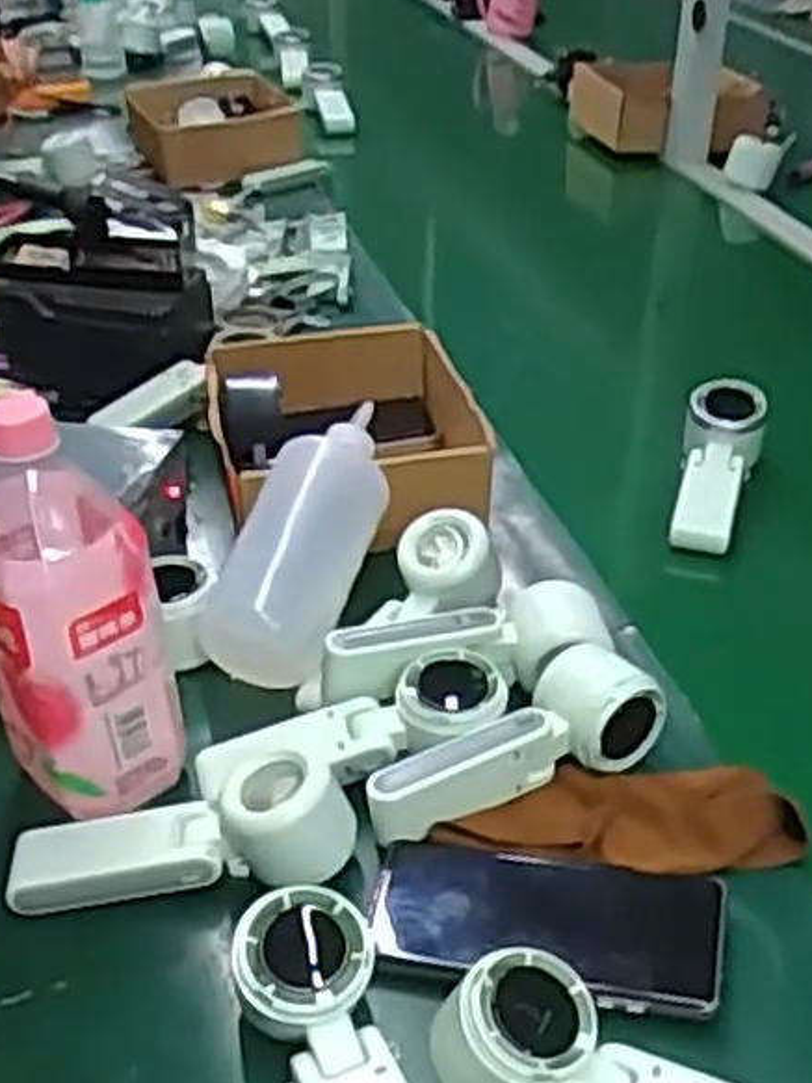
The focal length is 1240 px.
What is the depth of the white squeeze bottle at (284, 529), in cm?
76.3
